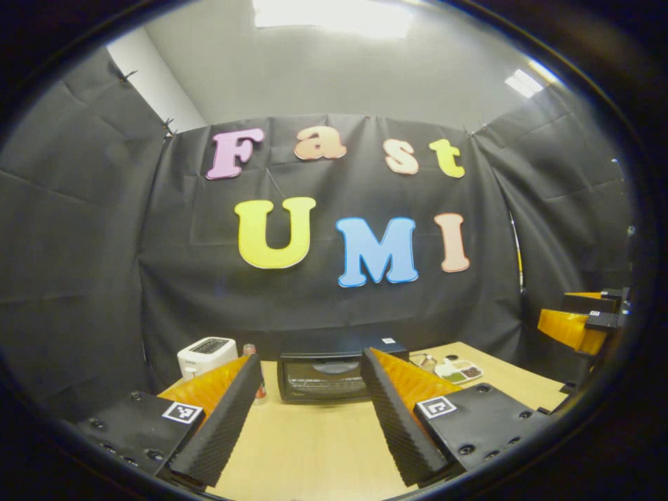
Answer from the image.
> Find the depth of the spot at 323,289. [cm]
It's 90.9 centimetres away.
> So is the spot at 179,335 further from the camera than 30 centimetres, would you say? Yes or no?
yes
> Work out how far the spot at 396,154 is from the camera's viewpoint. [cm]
Maybe 110.0 centimetres.
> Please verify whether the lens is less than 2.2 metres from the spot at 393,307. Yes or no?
yes
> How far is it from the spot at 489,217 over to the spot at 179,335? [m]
My estimate is 1.796 metres.
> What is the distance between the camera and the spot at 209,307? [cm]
The depth is 82.3 centimetres.
